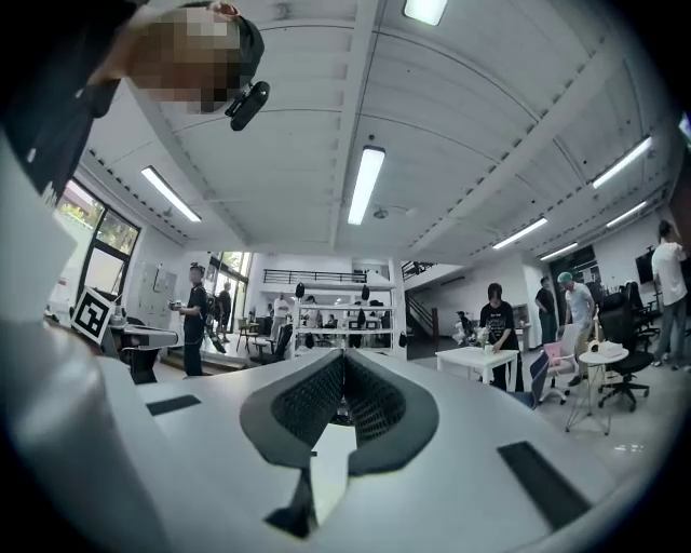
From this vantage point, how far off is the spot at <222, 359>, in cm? 266.1 centimetres.
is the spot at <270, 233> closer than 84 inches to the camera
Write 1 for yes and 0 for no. 0
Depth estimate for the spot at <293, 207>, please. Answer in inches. It's about 97.1 inches away.
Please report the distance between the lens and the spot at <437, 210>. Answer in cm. Estimated at 243.4 centimetres.
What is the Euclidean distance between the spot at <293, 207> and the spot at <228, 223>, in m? About 1.282 metres apart.
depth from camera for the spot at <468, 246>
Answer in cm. Somewhere near 351.1 centimetres.
